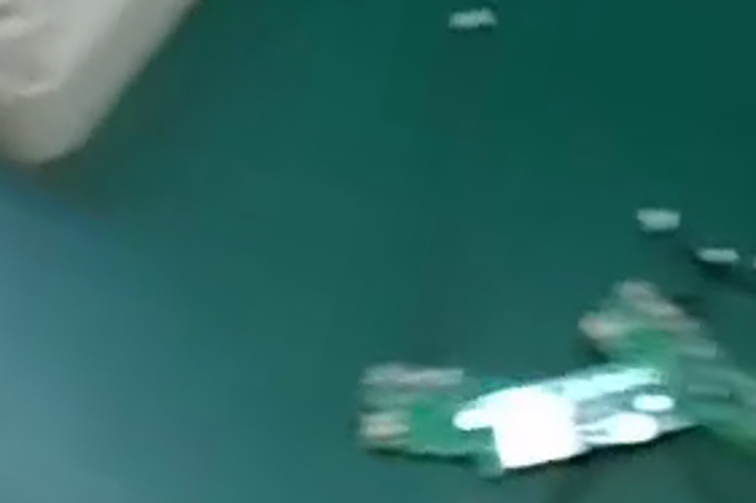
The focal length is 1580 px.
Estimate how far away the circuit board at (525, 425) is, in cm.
45.8
